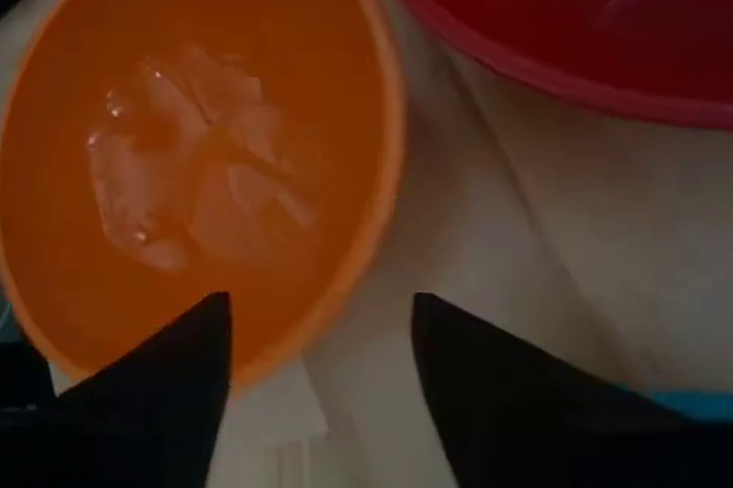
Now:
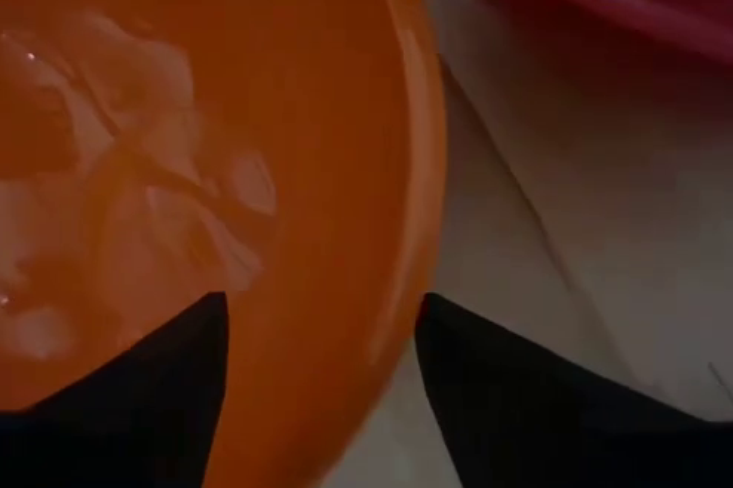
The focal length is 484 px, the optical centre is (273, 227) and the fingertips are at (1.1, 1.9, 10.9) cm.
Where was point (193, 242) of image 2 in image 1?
[255, 199]
